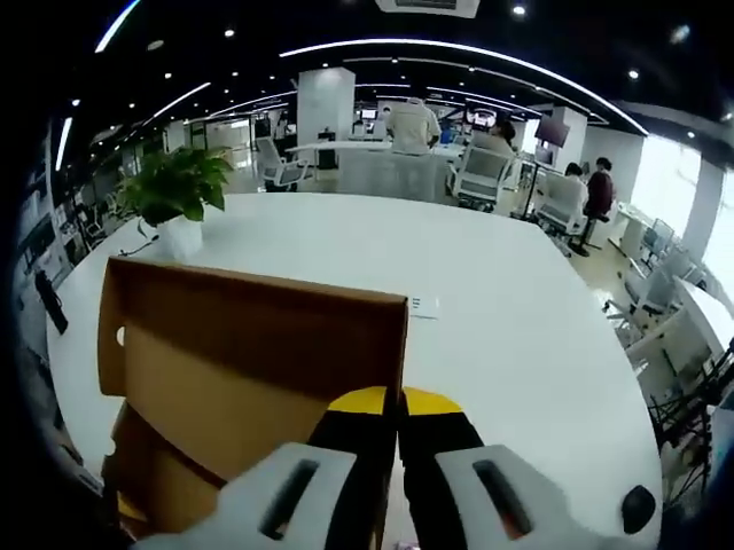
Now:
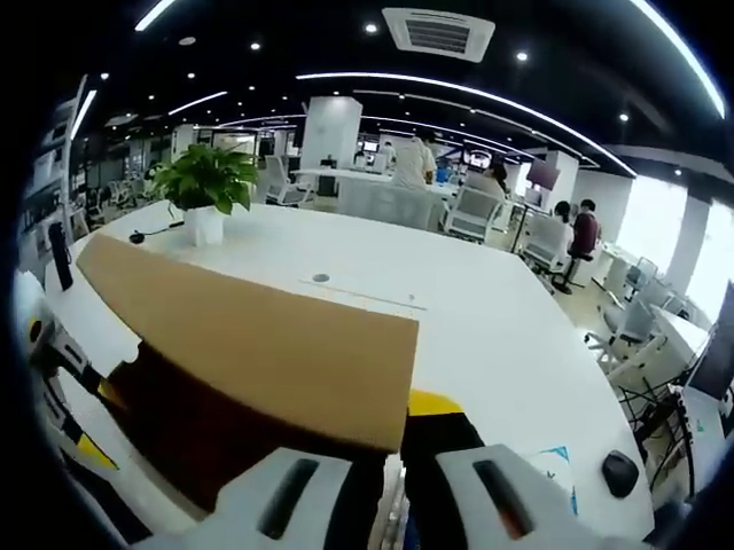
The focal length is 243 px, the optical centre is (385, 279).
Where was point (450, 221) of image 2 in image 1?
[458, 184]
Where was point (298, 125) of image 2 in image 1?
[290, 102]
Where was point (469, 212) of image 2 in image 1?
[478, 173]
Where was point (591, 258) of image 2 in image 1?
[607, 219]
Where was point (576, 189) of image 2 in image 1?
[586, 147]
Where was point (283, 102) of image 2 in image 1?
[272, 82]
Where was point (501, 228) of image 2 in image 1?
[512, 187]
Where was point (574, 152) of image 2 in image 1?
[581, 109]
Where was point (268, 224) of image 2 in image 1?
[256, 217]
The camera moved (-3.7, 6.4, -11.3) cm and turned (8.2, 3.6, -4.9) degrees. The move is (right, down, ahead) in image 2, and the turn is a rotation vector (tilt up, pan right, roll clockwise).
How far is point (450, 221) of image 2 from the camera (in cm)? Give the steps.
Same point in image 1: (458, 184)
Lens distortion: too large to triangulate
Depth ≈ 241.3 cm
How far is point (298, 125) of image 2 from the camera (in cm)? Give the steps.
Same point in image 1: (290, 102)
Lens distortion: too large to triangulate
Depth ≈ 481.5 cm
